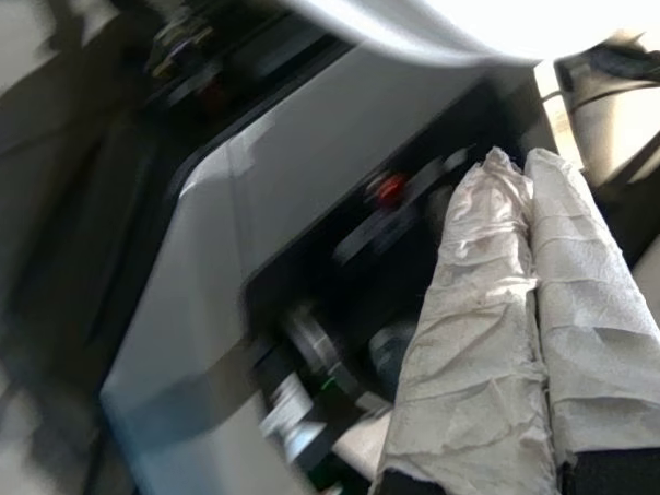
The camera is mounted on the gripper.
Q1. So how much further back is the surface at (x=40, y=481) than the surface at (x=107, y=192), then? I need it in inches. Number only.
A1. 13.5

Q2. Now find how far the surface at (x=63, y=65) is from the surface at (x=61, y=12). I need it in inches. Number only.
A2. 1.8

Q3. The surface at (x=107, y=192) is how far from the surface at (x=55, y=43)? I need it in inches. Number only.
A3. 8.3

